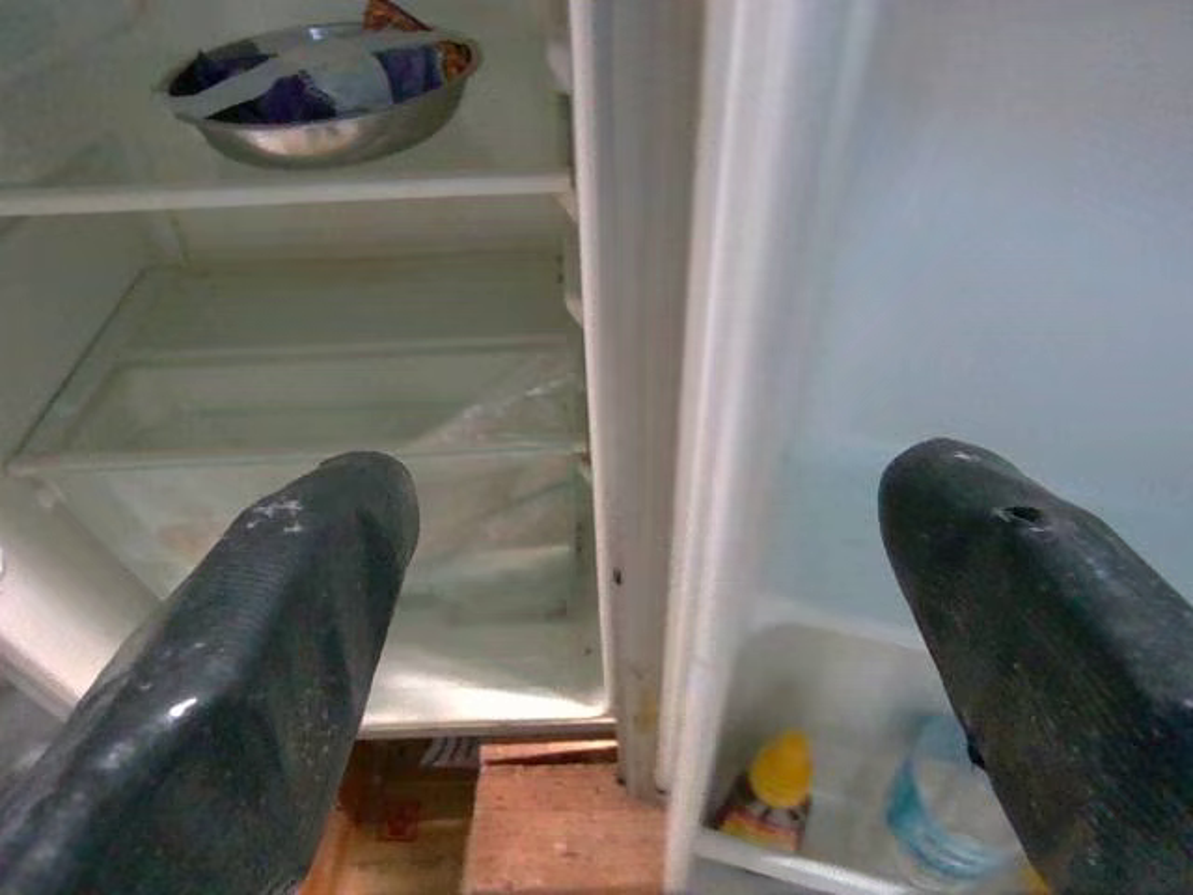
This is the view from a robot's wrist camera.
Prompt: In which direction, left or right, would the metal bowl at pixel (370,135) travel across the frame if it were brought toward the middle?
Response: right

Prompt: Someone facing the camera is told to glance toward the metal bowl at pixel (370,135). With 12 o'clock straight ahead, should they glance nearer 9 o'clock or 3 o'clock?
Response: 3 o'clock

